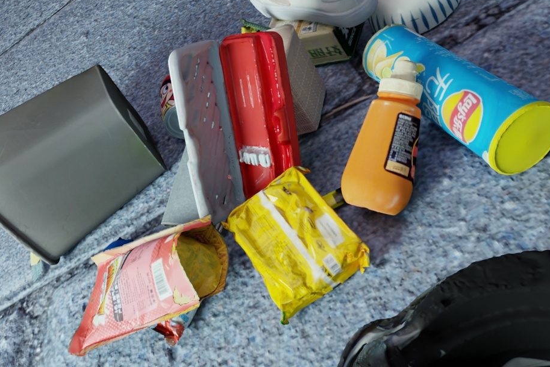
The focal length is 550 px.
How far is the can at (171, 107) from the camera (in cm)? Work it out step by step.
Edge pixels: (167, 75), (182, 139)
Actual size ~ 9.8 cm
Size in pixels = sqrt((182 - 167)**2 + (139 - 75)**2) = 66 px
Depth = focal length * actual size / size in pixels = 550 * 9.8 / 66 = 81.7 cm
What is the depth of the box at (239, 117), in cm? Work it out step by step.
Edge pixels: (227, 36), (226, 219)
Actual size ~ 19.6 cm
Size in pixels = sqrt((227 - 226)**2 + (219 - 36)**2) = 183 px
Depth = focal length * actual size / size in pixels = 550 * 19.6 / 183 = 58.9 cm
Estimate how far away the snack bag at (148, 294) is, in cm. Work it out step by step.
Edge pixels: (75, 332), (227, 269)
Actual size ~ 18.4 cm
Size in pixels = sqrt((227 - 75)**2 + (332 - 269)**2) = 165 px
Depth = focal length * actual size / size in pixels = 550 * 18.4 / 165 = 61.3 cm
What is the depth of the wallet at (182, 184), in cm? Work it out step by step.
Edge pixels: (185, 147), (163, 224)
Actual size ~ 10.2 cm
Size in pixels = sqrt((185 - 163)**2 + (224 - 147)**2) = 80 px
Depth = focal length * actual size / size in pixels = 550 * 10.2 / 80 = 70.1 cm
